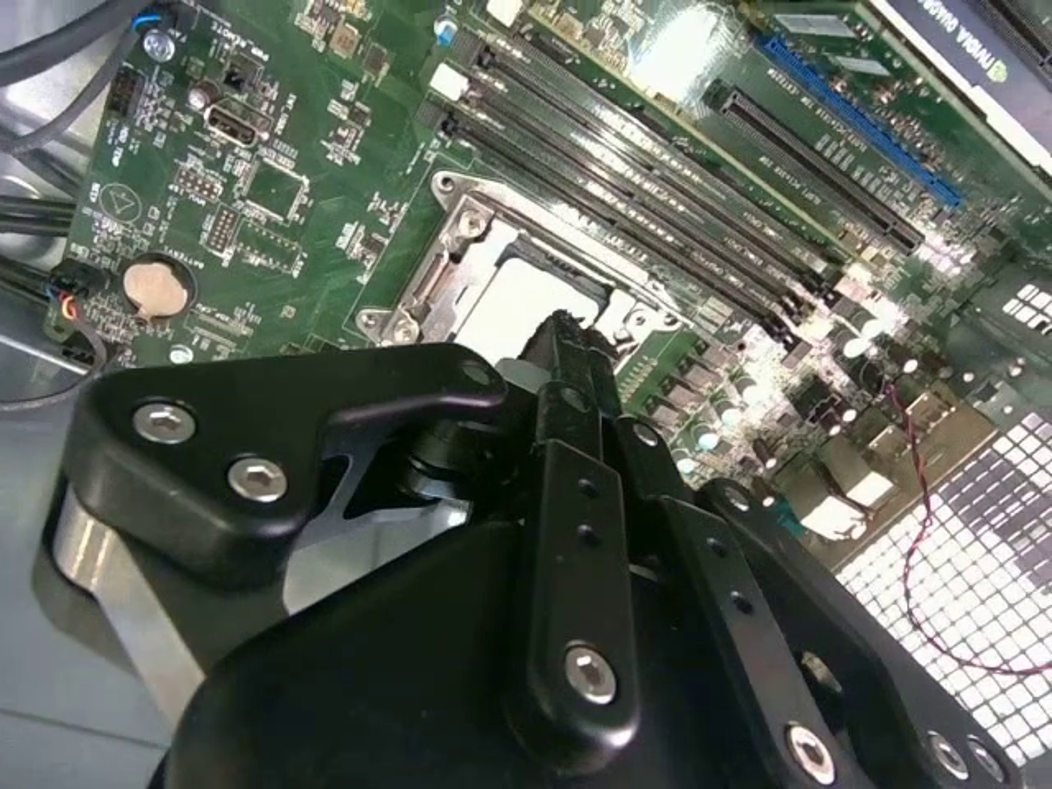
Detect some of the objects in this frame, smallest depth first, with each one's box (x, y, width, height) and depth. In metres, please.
- black cable: [0, 28, 140, 127], 0.148 m
- black cable: [15, 150, 66, 47], 0.209 m
- black cable: [0, 194, 76, 28], 0.213 m
- black cable: [0, 215, 71, 22], 0.213 m
- black cable: [0, 317, 108, 97], 0.215 m
- green motherboard: [67, 0, 985, 482], 0.216 m

